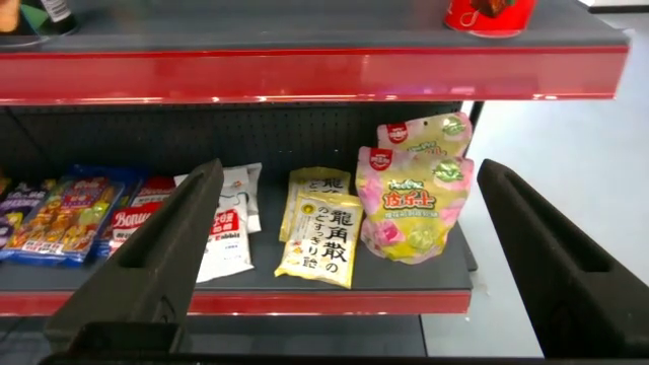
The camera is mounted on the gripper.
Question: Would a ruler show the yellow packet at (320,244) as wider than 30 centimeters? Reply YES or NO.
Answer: NO

